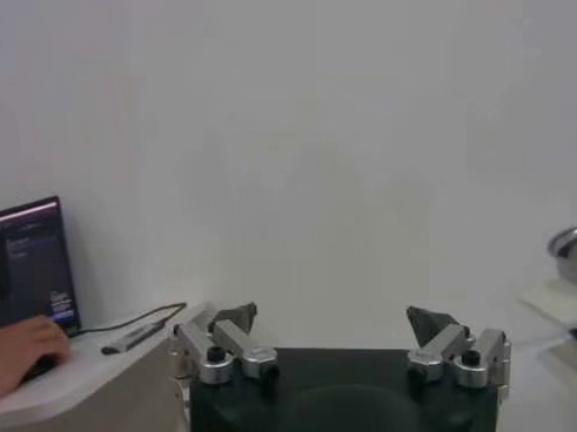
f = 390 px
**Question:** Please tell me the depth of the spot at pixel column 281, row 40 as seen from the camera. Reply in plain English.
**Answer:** The spot at pixel column 281, row 40 is at a depth of 65.3 cm.

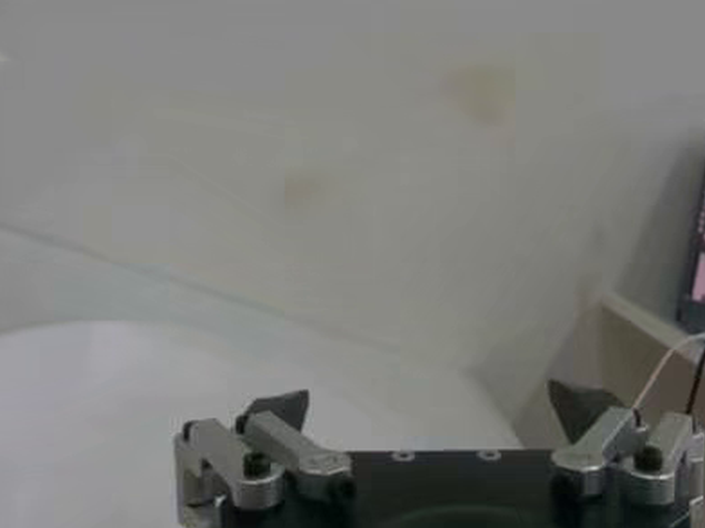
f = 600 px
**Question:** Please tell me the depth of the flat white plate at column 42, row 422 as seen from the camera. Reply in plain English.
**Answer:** The flat white plate at column 42, row 422 is at a depth of 35.1 cm.

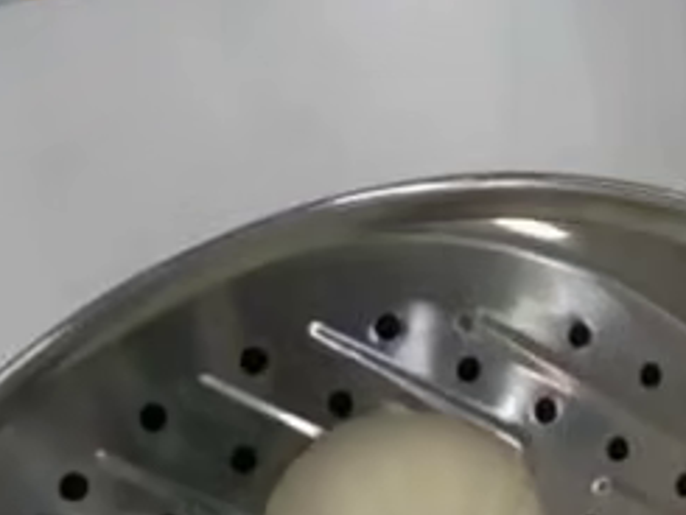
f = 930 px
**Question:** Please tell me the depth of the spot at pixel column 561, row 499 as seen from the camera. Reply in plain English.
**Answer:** The spot at pixel column 561, row 499 is at a depth of 24.5 cm.

